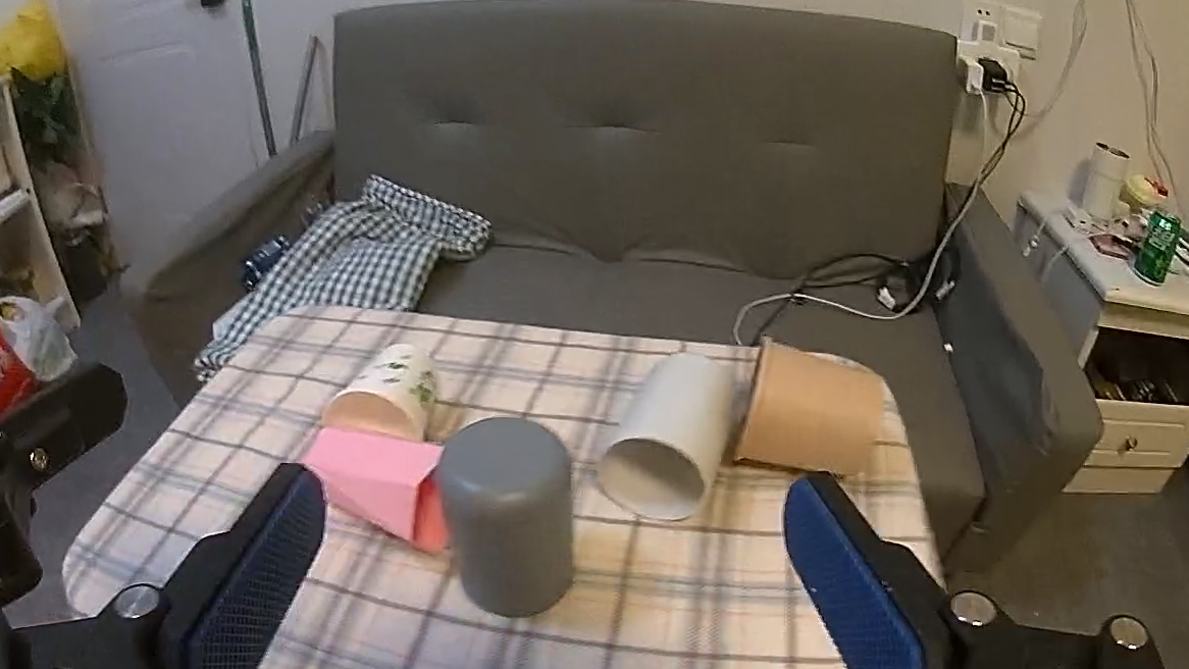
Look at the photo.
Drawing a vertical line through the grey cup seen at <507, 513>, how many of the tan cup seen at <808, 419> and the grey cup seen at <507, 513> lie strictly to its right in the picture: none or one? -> one
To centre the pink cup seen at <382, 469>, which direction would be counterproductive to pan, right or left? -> right
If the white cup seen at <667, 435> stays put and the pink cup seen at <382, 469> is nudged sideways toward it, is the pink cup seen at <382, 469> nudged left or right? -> right
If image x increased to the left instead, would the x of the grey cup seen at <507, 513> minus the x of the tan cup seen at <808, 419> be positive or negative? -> positive
